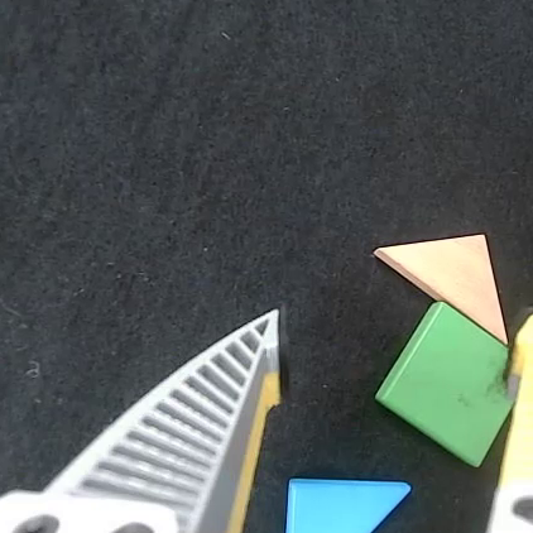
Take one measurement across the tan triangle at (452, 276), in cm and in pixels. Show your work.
Actual span ≈ 2.5 cm
Edge pixels: (438, 300), (479, 235)
Apparent span = √((479 - 438)² + (300 - 235)²) = 77 px
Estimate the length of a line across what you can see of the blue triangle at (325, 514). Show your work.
Actual span ≈ 2.9 cm
Edge pixels: (286, 514), (389, 514)
Apparent span = 389 - 286 = 103 px
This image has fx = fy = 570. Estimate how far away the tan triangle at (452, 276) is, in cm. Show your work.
Distance = focal length × actual span / apparent span = 570 × 2.5 / 77 = 18.5 cm
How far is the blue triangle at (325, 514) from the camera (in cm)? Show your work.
Distance = focal length × actual span / apparent span = 570 × 2.9 / 103 = 16.0 cm
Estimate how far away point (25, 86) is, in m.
0.171
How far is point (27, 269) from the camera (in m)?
0.163
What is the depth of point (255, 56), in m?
0.183
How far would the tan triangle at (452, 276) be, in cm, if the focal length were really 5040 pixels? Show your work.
Distance = focal length × actual span / apparent span = 5040 × 2.5 / 77 = 163.6 cm
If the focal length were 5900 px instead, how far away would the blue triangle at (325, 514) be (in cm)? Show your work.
Distance = focal length × actual span / apparent span = 5900 × 2.9 / 103 = 166.1 cm
